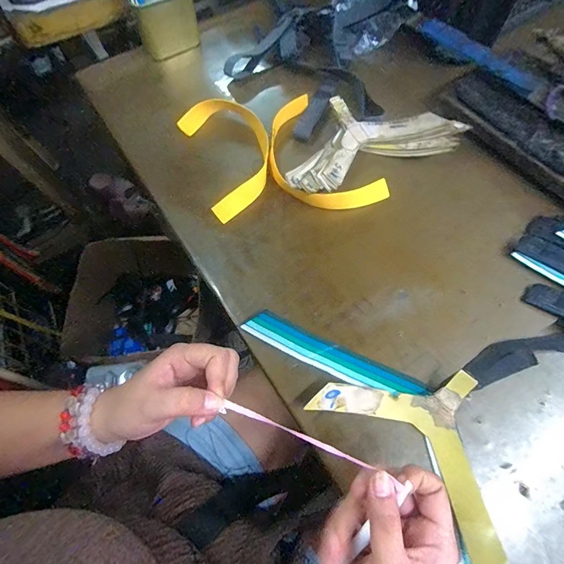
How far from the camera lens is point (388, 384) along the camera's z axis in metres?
0.33

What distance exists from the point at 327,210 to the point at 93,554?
1.245 ft

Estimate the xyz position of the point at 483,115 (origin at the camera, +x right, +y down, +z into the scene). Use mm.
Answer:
(276, -228, 445)

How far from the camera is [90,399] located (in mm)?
253

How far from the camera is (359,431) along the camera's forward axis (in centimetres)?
31.7

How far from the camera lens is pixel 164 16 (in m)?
0.54

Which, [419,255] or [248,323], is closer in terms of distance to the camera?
[248,323]

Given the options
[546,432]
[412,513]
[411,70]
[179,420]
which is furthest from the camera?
[411,70]

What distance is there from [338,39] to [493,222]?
38.7 centimetres

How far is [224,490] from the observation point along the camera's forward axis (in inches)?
14.54

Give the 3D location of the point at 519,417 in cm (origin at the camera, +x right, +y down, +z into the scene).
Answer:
(22.8, 13.0, 31.2)

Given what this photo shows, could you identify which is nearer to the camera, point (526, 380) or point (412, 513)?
point (412, 513)

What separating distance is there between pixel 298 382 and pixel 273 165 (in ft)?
0.91

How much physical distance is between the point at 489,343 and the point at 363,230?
187 millimetres

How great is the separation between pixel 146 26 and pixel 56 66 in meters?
0.27

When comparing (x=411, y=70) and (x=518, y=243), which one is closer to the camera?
(x=518, y=243)

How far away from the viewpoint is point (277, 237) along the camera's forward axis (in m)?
0.41

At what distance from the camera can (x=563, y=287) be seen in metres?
0.36

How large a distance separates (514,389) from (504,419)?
0.03m

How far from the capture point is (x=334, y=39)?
525mm

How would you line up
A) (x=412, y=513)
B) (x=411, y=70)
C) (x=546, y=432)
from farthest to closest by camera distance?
(x=411, y=70), (x=546, y=432), (x=412, y=513)

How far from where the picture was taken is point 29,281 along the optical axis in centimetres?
85.9

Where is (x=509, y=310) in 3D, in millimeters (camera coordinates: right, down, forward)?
(251, 32, 358)
